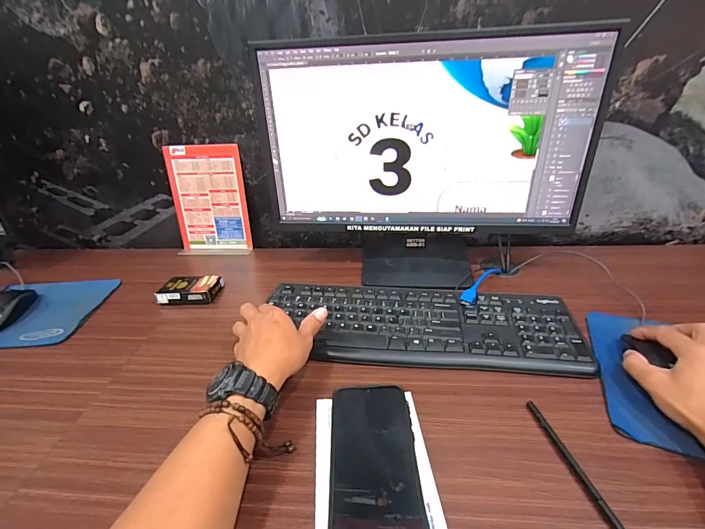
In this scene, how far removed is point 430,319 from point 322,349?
0.154 m

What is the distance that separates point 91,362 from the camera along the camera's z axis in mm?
484

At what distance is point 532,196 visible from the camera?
572mm

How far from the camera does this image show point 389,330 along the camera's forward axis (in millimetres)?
484

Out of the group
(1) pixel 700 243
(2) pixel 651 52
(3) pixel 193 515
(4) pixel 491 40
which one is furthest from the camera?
(1) pixel 700 243

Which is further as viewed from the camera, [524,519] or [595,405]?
[595,405]

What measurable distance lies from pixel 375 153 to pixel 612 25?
0.344 m

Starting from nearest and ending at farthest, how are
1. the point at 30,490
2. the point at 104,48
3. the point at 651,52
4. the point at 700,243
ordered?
1. the point at 30,490
2. the point at 651,52
3. the point at 104,48
4. the point at 700,243

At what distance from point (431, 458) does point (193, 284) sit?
460mm

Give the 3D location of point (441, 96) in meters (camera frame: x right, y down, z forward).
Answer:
(0.128, -0.242, 0.522)

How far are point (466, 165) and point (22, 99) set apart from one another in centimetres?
83.2

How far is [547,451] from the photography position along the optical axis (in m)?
0.351

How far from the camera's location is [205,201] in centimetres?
73.7

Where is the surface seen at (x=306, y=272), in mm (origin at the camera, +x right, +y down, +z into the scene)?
(-87, 15, 680)

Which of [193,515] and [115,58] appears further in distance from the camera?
[115,58]

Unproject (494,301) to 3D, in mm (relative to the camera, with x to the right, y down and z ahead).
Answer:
(207, 54, 527)

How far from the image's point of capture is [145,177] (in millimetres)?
743

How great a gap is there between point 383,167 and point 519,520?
1.545 ft

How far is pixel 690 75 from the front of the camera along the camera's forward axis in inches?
22.94

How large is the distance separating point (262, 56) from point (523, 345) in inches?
21.07

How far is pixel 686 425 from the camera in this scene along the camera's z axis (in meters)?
0.336

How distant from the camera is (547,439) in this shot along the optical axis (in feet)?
1.180

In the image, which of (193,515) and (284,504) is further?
(284,504)
